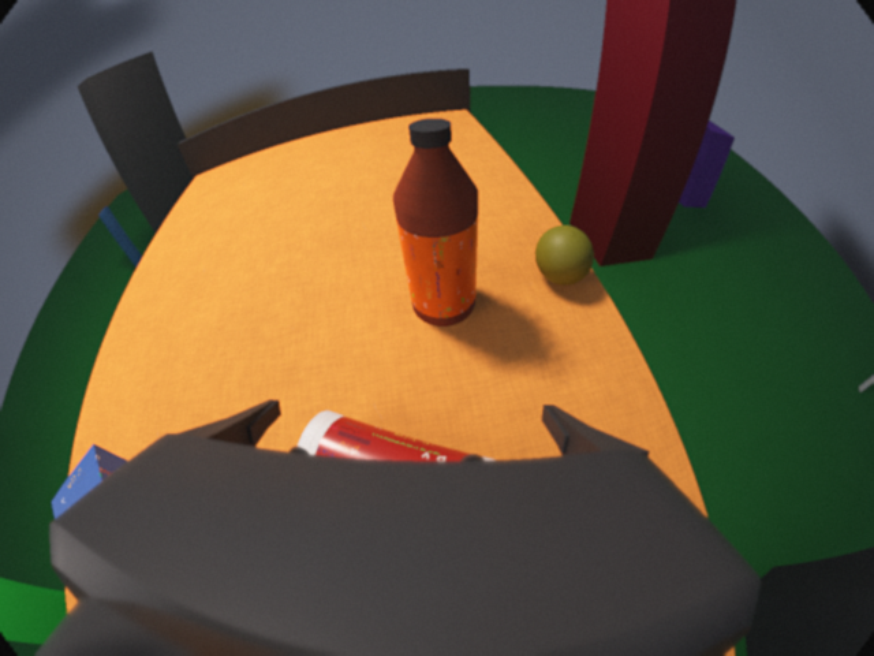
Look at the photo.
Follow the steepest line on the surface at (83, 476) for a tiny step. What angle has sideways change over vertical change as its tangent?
About 90°
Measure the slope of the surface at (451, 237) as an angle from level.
About 90°
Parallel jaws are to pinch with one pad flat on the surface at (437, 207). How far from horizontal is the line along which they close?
About 29°
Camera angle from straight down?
About 36°
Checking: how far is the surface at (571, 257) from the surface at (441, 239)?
About 0.147 m
